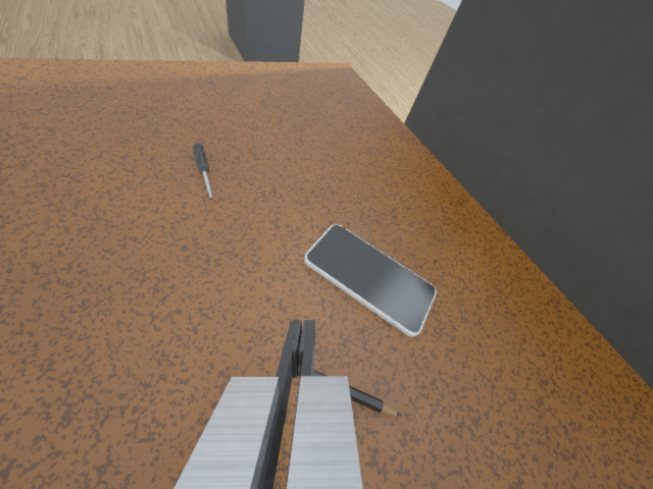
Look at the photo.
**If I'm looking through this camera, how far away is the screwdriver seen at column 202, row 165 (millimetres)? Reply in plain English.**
320 mm from the camera.

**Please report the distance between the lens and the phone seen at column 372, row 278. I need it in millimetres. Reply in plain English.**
About 283 mm from the camera.

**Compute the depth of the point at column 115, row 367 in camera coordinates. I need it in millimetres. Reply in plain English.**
Estimated at 202 mm.

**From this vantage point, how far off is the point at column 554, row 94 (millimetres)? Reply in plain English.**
Maybe 504 mm.

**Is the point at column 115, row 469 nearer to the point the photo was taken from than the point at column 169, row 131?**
yep

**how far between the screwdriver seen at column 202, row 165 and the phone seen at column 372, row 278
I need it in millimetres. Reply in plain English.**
Just about 244 mm.

